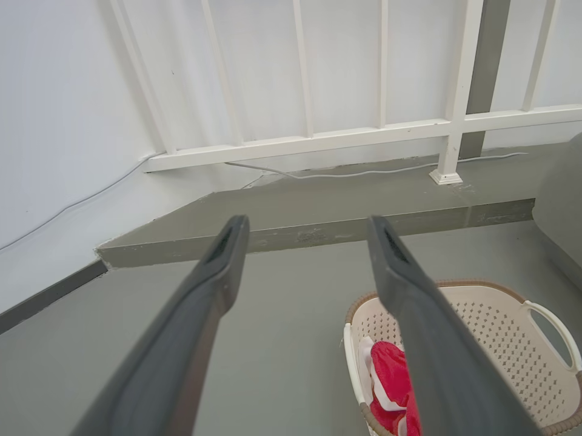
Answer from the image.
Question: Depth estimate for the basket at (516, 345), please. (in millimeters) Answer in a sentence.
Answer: I'd say 447 millimeters.

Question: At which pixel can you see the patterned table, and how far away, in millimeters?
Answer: I can't spot any patterned table.

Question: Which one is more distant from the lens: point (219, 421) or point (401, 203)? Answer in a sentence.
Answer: I think point (401, 203).

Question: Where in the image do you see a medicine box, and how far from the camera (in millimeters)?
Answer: I don't see a medicine box.

